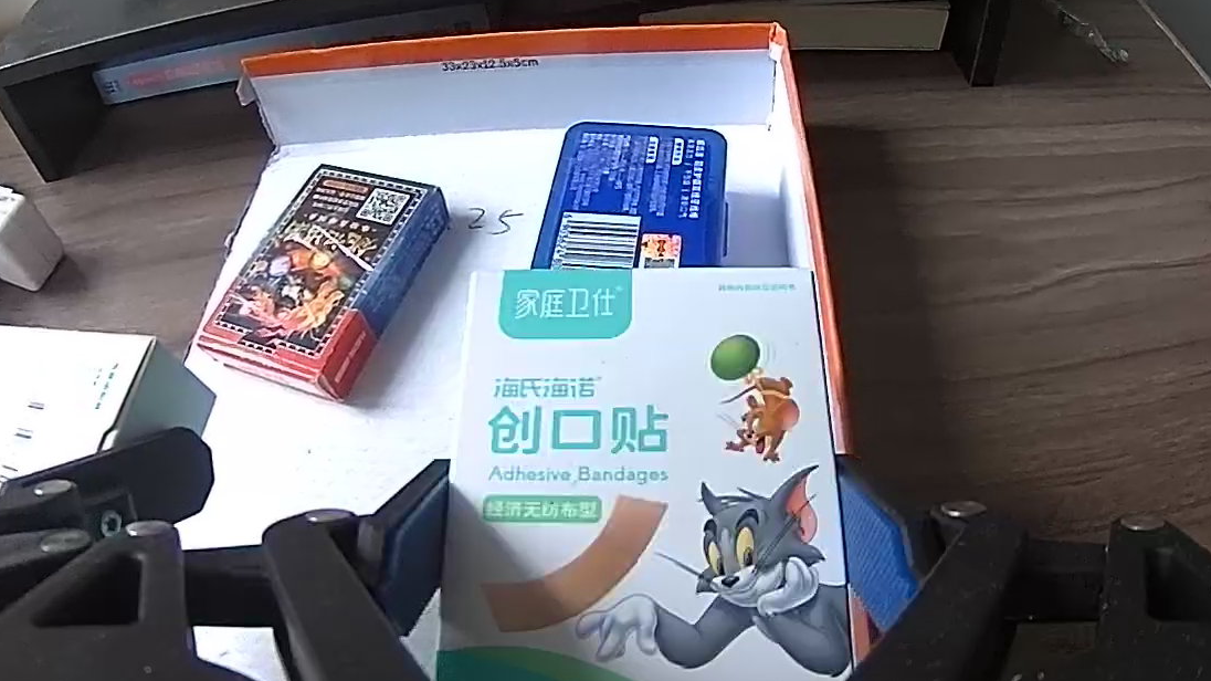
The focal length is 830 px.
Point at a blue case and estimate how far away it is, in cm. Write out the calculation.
Location: (635, 197)
Edge pixels: (549, 194), (724, 197)
Size in the image = √((724 - 549)² + (197 - 194)²) = 175 px
Physical size ≈ 5.7 cm
Depth = focal length × physical size / size in the image = 830 × 5.7 / 175 = 27.0 cm
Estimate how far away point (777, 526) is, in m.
0.12
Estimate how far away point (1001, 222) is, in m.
0.30
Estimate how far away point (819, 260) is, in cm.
22.6
